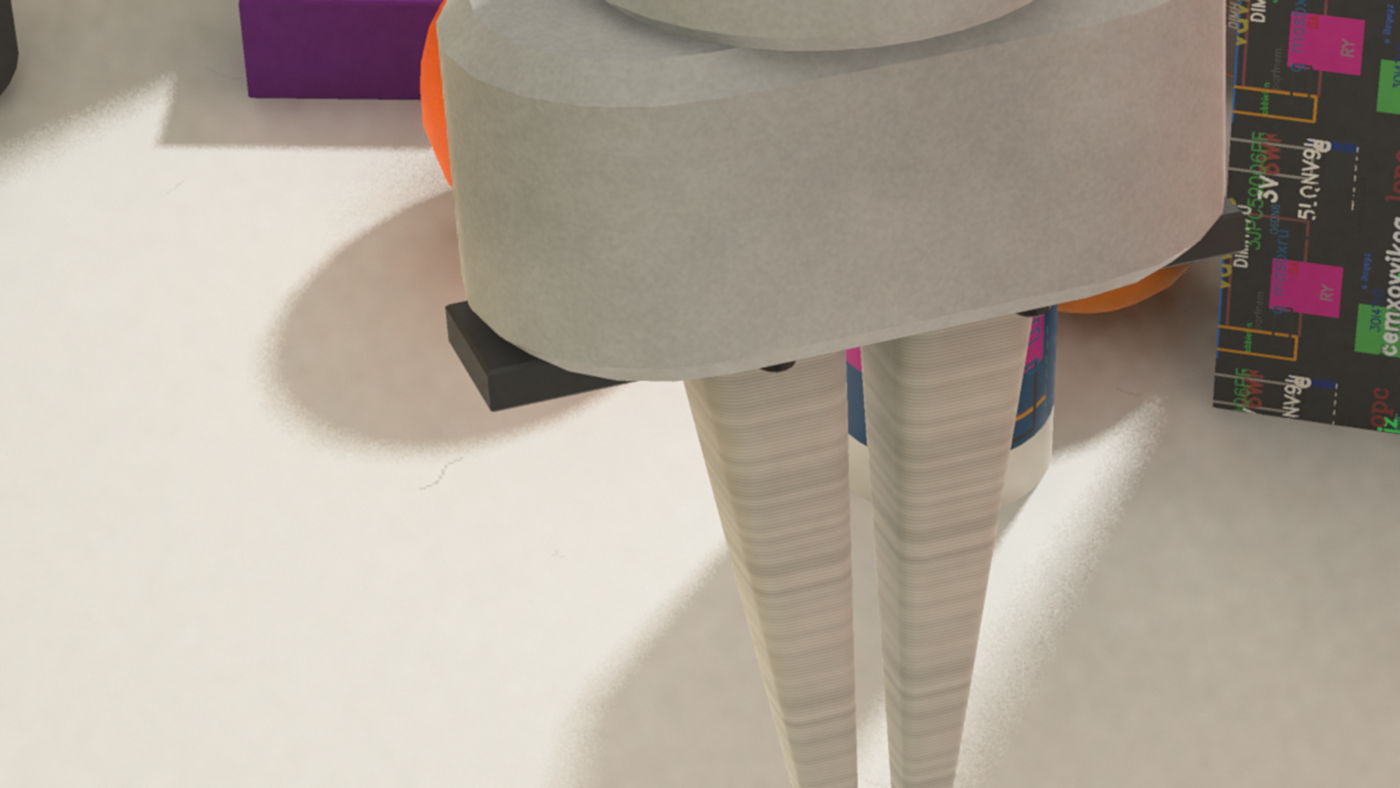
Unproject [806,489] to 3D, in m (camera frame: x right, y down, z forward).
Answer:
(0.014, 0.012, 0.542)

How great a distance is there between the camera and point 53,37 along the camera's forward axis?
3.473ft

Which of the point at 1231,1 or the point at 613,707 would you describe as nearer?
the point at 613,707

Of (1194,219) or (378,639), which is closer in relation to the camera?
(1194,219)

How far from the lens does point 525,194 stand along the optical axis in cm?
50.2

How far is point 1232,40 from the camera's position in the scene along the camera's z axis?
3.322 feet

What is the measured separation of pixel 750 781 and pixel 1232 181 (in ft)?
0.55

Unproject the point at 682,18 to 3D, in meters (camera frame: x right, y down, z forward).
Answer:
(-0.002, -0.044, 0.492)

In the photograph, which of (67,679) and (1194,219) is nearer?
(1194,219)

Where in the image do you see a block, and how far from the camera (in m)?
(335, 48), 1.023 m

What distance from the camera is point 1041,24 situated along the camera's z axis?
501 millimetres

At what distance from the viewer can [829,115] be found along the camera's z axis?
49.7cm

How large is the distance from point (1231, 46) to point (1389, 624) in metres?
0.20

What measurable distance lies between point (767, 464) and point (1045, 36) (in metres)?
0.07

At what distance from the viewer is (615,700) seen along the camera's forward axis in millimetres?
857

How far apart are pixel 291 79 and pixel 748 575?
1.644 feet

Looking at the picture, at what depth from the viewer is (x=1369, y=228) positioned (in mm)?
888

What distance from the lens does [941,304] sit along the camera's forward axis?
0.51 metres
